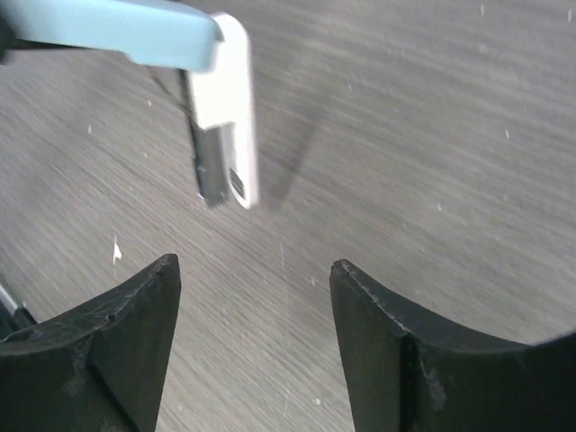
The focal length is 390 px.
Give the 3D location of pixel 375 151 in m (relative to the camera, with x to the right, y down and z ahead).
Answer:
(0.054, -0.040, 0.246)

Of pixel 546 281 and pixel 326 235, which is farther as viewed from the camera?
pixel 326 235

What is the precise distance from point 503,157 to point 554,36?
0.072 metres

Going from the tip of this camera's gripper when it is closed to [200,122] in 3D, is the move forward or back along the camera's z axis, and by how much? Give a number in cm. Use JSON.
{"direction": "forward", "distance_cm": 2.9}

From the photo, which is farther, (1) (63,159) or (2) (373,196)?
(1) (63,159)

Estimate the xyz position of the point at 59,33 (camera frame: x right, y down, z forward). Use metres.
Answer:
(-0.077, -0.062, 0.126)

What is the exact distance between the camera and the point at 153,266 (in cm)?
12.9

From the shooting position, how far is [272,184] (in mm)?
267

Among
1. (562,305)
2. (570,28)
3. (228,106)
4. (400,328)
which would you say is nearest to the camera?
(400,328)

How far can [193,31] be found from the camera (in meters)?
0.152

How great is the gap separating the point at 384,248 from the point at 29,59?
0.414 metres

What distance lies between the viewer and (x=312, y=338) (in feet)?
0.785

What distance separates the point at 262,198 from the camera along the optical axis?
0.268m

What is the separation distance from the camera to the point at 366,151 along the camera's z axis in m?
0.248

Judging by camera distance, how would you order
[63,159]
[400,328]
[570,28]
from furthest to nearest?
[63,159] > [570,28] > [400,328]

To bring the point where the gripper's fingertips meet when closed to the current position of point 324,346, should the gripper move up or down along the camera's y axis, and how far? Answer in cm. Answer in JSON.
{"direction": "down", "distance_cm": 5.9}

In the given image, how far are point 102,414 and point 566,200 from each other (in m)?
0.227

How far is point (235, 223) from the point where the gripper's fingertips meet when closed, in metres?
0.127

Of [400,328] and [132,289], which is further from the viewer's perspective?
[132,289]

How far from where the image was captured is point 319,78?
10.56 inches

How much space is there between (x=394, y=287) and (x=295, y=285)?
60 millimetres

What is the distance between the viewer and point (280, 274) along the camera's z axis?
0.833 ft

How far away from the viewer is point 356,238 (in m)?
0.240

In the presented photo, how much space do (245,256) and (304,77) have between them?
131 mm

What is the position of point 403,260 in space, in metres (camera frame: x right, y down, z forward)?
(0.066, 0.026, 0.229)

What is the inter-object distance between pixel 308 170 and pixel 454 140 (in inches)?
3.47

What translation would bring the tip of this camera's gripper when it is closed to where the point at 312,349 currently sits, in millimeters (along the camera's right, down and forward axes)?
(28, 62, 90)
